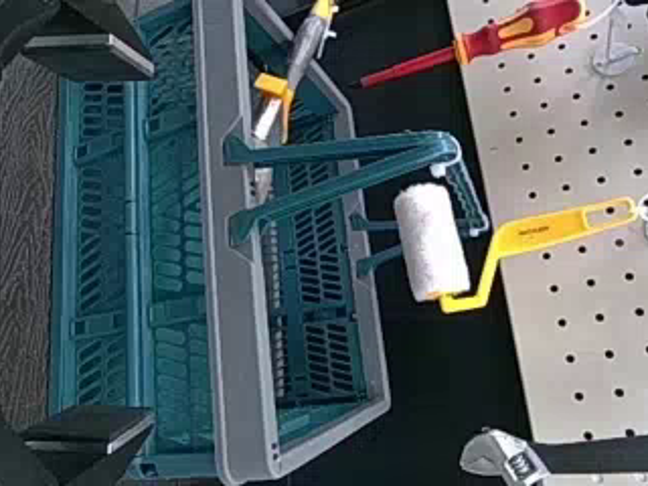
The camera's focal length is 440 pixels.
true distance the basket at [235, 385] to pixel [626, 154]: 36 centimetres
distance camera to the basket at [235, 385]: 22 centimetres
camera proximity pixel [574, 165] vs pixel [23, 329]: pixel [23, 329]
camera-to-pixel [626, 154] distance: 35 centimetres
